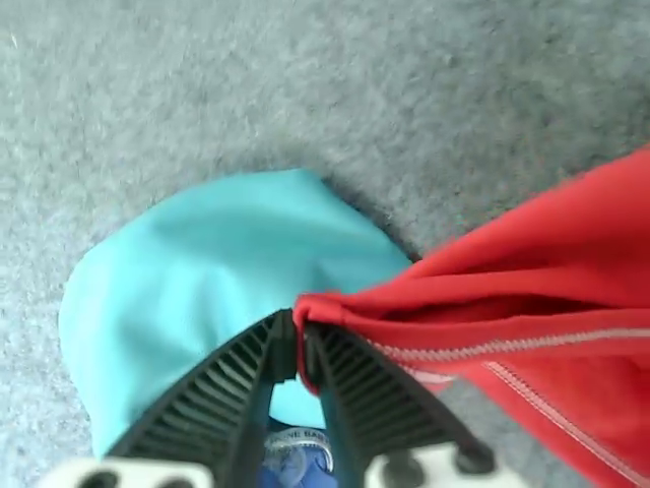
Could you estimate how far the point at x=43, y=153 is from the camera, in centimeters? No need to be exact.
28 cm
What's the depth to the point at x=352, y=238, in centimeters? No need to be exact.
21 cm
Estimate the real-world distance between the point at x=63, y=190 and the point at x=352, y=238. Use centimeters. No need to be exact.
19 cm
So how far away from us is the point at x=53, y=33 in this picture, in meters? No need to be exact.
0.28 m
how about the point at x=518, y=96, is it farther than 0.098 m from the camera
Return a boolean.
true
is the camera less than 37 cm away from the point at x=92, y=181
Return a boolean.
true
